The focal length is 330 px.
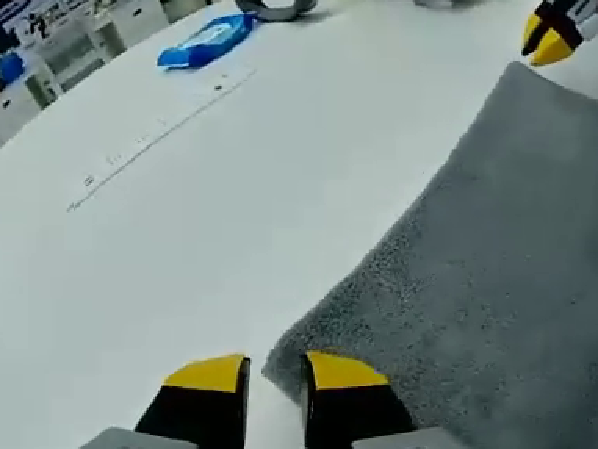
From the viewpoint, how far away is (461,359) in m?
0.13

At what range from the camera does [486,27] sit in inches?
14.79

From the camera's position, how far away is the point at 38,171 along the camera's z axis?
408 mm

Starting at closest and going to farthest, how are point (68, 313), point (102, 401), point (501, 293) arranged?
point (501, 293)
point (102, 401)
point (68, 313)

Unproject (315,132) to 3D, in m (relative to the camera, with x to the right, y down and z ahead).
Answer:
(0.015, -0.082, 0.287)

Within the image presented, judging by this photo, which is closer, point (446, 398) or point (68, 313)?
point (446, 398)

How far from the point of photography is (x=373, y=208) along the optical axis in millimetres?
221

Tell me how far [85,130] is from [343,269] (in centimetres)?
48.2

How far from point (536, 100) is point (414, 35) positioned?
226 millimetres

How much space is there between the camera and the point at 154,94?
0.45m

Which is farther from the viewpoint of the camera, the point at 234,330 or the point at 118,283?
the point at 118,283

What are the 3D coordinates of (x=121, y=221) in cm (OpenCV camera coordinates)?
(-16.2, -0.1, 27.3)

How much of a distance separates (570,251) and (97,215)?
0.39m

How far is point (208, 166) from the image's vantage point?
29.2cm

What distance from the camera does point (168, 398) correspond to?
0.241ft

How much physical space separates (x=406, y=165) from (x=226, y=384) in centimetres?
20.5

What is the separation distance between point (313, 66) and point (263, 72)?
6.7 cm

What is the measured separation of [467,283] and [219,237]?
0.17m

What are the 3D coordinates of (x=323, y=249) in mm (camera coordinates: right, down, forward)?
(15, 16, 210)

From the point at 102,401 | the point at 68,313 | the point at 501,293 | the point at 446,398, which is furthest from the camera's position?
the point at 68,313

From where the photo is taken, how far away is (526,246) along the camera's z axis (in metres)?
0.16

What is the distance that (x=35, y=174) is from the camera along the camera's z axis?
0.40 metres

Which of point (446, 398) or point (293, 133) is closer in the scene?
point (446, 398)
